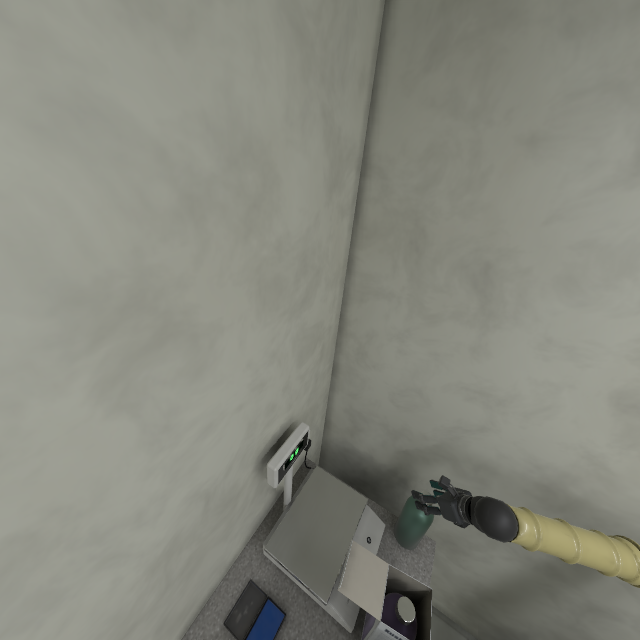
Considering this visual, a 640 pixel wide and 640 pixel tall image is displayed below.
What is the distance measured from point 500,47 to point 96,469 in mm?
1010

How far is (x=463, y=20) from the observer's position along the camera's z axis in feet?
1.69

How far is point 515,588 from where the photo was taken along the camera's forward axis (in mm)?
1038

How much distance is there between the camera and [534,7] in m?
0.47

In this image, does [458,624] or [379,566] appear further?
[458,624]

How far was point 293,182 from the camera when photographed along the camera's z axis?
1.625 feet

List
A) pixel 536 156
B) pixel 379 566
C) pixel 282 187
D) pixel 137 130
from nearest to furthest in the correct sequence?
pixel 137 130
pixel 282 187
pixel 536 156
pixel 379 566

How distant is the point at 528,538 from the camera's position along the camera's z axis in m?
0.57

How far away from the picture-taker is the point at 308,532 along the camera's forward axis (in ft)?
2.76

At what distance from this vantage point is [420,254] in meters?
0.73

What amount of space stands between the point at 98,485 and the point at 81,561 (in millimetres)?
126

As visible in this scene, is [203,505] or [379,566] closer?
[203,505]

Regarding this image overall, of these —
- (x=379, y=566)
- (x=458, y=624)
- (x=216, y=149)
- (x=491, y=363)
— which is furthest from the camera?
(x=458, y=624)

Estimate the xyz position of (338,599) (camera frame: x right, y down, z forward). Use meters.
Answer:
(0.054, 0.811, 0.733)

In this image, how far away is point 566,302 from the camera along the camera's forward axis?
0.60 meters

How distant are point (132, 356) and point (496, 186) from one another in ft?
2.60

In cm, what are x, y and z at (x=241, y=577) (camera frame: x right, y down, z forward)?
(-25.2, 82.6, 81.0)

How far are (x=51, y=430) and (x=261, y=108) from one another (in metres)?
0.50

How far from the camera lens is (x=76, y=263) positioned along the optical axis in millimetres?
255

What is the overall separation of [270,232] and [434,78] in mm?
524

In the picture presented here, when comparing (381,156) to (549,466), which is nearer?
(381,156)

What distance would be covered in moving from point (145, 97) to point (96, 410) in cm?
36.1

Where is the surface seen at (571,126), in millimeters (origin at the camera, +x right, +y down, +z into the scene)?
(494, -380, 496)
